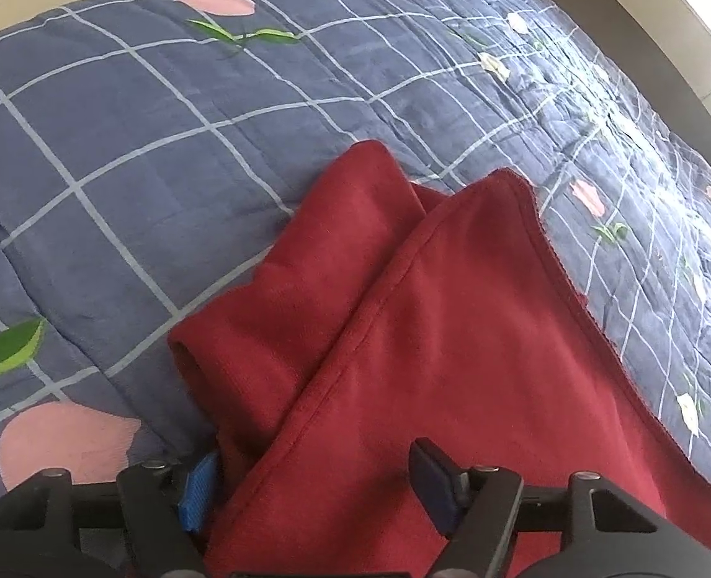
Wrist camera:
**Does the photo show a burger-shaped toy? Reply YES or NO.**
NO

**Out of the spot at pixel (360, 49) and the bed near (97, 170), which is closer in?**
The bed near (97, 170)

**Roughly how far is the spot at pixel (12, 95) from the spot at pixel (466, 178) in the actual scene?**
Roughly 26.8 cm

**Next: the spot at pixel (654, 6) or the red garment near (445, 336), which is closer to the camera?**
The red garment near (445, 336)

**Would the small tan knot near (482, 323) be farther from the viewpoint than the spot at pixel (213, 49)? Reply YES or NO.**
This photo doesn't show any small tan knot.

